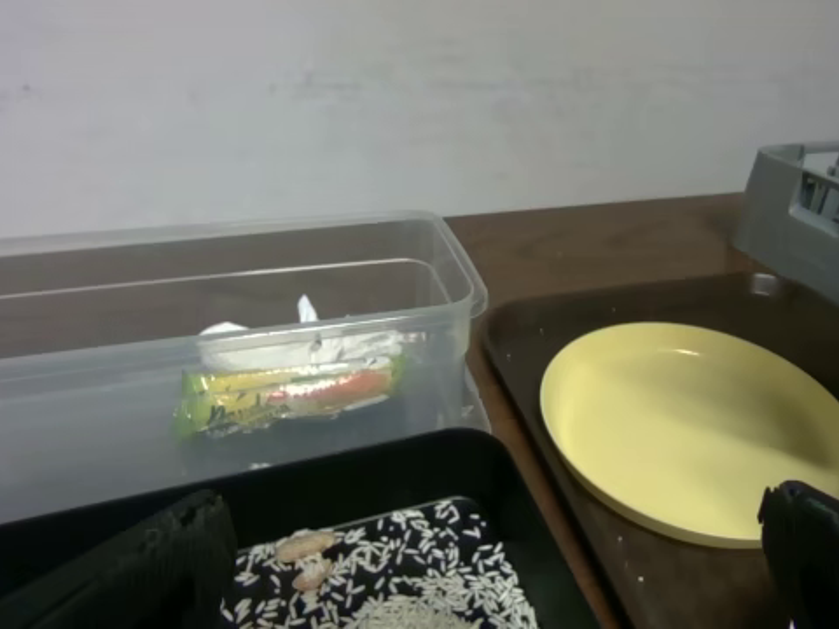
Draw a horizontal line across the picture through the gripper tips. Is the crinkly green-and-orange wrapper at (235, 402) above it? yes
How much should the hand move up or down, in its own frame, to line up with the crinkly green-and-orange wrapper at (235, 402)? down by 7.7 cm
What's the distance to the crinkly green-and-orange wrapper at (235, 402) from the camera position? 25.8 cm
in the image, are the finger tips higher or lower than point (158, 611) higher
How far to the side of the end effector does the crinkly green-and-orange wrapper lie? left by 11.8 cm
